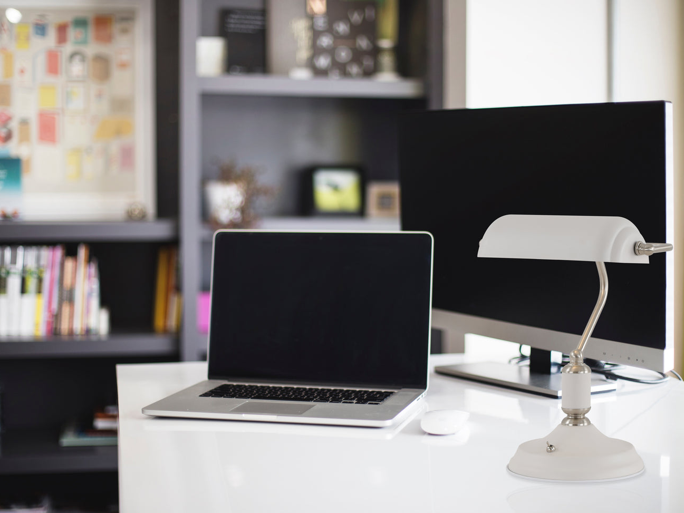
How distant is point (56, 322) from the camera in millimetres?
2356

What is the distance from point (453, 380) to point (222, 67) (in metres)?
1.60

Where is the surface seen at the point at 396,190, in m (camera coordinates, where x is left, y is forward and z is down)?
(-0.20, 2.60, -0.24)

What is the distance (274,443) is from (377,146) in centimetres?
195

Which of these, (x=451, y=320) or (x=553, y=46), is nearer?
(x=451, y=320)

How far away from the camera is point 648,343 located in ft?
3.46

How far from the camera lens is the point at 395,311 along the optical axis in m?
1.21

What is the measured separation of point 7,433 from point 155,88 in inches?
52.1

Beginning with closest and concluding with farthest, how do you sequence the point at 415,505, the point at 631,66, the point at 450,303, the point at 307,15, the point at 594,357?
the point at 415,505, the point at 594,357, the point at 450,303, the point at 631,66, the point at 307,15

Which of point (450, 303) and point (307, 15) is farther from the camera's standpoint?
point (307, 15)

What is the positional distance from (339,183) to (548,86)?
2.63 ft

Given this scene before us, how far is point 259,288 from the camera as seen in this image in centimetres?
128

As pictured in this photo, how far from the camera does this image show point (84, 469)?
2277 mm

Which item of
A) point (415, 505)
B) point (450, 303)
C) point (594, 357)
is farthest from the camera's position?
point (450, 303)

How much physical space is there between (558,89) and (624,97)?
19 cm

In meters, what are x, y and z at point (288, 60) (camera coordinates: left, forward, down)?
(0.19, 2.56, -0.69)

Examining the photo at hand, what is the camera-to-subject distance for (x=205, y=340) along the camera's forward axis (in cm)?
239

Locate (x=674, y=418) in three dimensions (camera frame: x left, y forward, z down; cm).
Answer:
(-48, 105, 23)

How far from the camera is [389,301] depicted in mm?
1213

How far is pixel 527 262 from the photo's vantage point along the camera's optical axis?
1243 mm

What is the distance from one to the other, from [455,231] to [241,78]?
1.28 metres

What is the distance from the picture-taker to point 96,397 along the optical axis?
264cm

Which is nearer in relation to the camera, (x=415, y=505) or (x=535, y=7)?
(x=415, y=505)
